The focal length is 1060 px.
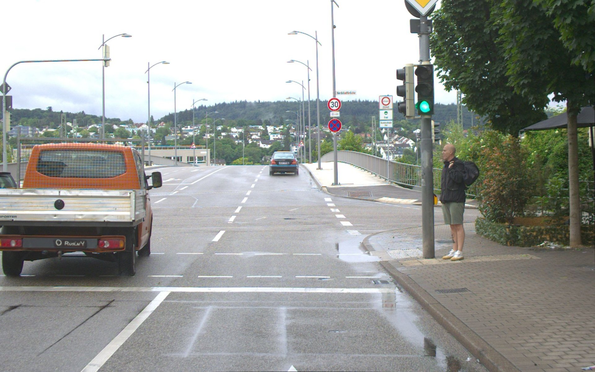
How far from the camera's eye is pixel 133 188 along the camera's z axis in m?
16.1

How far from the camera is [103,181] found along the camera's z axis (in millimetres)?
16063

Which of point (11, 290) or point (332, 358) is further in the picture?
point (11, 290)

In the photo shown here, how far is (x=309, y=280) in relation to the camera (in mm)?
14837

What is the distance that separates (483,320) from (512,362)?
2.14 m

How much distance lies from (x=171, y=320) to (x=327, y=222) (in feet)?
59.6

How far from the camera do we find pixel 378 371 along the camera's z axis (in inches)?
321

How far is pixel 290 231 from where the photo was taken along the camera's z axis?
25585 millimetres

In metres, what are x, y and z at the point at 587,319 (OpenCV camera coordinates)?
(2.74, 1.28, 9.97)

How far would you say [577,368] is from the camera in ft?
25.2

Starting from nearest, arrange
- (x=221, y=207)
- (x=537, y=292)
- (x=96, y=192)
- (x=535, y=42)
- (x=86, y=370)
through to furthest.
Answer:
(x=86, y=370), (x=537, y=292), (x=96, y=192), (x=535, y=42), (x=221, y=207)

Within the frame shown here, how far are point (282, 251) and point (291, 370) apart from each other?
1157 centimetres

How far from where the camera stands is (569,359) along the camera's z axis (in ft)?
26.5

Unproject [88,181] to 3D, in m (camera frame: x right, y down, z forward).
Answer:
(-3.12, -0.01, 16.04)

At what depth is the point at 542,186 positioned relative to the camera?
19274 mm

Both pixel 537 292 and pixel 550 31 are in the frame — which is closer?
pixel 537 292

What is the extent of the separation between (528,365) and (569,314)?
8.55ft

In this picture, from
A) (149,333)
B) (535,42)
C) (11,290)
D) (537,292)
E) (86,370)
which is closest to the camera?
(86,370)

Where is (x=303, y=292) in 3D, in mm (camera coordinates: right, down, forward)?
(105, 1386, 13405)

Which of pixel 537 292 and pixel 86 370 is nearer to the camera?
pixel 86 370

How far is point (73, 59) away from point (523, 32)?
29.0 metres

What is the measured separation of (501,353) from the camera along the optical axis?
27.7 feet

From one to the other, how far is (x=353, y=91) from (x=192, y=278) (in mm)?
31791
